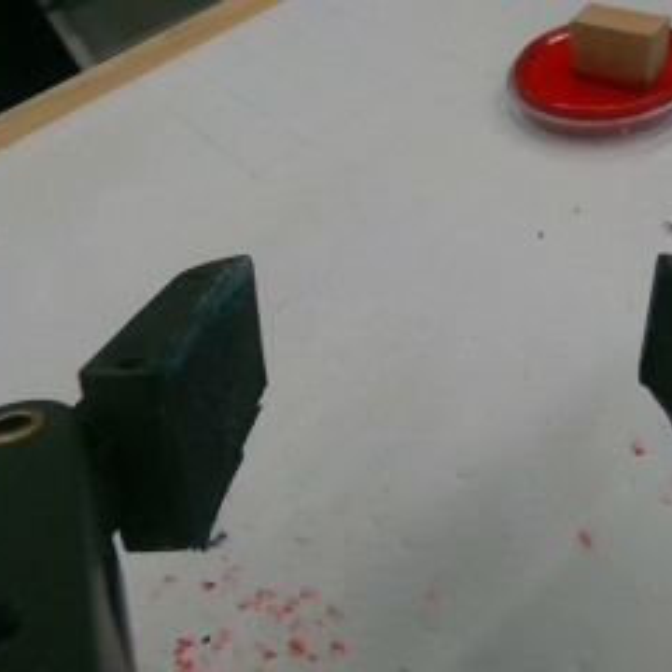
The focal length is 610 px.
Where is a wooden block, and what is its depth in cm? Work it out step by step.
Pixel: (617, 35)
Opposite edges: (572, 39), (666, 55)
Apparent size = √((666 - 572)² + (55 - 39)²) = 95 px
Real size ≈ 3.7 cm
Depth = focal length · real size / apparent size = 610 · 3.7 / 95 = 23.8 cm
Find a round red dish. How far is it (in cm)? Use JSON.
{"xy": [569, 105], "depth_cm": 24.4}
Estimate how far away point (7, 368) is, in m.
0.23
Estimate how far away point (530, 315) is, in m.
0.20
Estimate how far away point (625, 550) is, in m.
0.15
